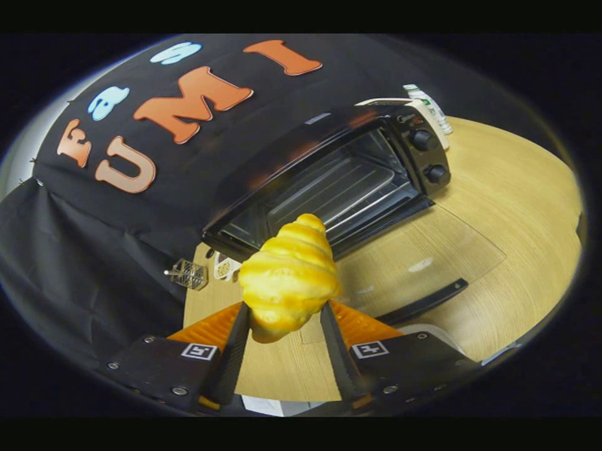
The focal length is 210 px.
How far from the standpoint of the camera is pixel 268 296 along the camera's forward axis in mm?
118

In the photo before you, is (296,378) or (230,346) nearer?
(230,346)

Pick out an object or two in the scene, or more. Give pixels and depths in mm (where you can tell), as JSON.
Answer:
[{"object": "croissant", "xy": [288, 279], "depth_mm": 118}, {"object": "toaster oven", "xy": [330, 181]}]

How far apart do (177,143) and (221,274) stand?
0.570m

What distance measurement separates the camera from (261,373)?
0.256m

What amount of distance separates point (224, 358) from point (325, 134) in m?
0.264

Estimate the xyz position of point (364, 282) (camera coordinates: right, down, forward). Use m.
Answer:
(0.097, 0.096, 0.288)

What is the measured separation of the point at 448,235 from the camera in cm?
24.4

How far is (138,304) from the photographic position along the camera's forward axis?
2.259ft

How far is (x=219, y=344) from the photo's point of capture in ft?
0.255

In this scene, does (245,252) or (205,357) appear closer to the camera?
(205,357)

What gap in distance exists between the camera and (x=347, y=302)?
0.924ft

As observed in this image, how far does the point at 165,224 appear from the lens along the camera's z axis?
0.843 meters

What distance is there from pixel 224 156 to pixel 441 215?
0.709 meters

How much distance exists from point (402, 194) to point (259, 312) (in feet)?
0.877

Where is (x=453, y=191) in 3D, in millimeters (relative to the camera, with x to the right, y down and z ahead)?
(263, -69, 278)

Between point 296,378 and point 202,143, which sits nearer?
point 296,378

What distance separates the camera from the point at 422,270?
0.242 m
